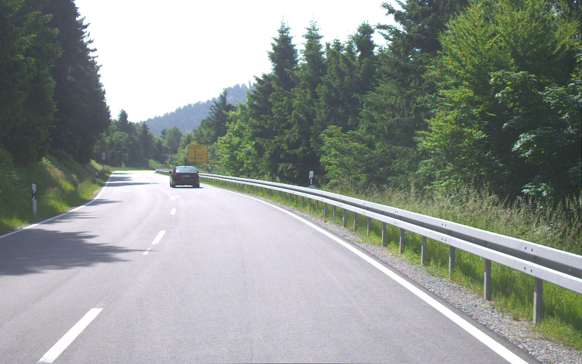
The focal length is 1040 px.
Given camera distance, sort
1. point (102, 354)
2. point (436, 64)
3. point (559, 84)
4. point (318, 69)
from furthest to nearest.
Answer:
point (318, 69) → point (436, 64) → point (559, 84) → point (102, 354)

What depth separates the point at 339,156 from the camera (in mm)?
67356

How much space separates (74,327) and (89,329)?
225mm

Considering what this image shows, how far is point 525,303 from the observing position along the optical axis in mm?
10755

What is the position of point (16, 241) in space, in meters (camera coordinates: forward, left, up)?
(21.63, 5.68, -1.30)

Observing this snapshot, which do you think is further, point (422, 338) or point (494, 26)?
point (494, 26)

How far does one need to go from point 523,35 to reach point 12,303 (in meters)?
22.9

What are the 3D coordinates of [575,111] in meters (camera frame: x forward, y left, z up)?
(29.53, -8.14, 1.89)

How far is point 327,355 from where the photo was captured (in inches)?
329

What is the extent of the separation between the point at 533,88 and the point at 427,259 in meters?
17.1

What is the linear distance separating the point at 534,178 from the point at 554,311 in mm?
23607

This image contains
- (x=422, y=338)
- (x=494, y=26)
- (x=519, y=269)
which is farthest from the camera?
(x=494, y=26)

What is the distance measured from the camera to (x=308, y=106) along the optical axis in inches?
2942

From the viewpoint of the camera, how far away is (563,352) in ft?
28.3

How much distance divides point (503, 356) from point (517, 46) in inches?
962

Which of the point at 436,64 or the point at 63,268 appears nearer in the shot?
the point at 63,268

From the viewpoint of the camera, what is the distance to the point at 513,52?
30527 mm

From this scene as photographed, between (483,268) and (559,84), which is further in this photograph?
(559,84)

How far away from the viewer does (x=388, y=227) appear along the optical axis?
21.5m

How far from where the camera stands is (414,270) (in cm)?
1511

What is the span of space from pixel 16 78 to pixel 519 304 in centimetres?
3092

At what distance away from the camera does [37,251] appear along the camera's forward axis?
1874 cm

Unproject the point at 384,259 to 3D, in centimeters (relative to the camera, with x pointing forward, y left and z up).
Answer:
(1688, -155, -130)
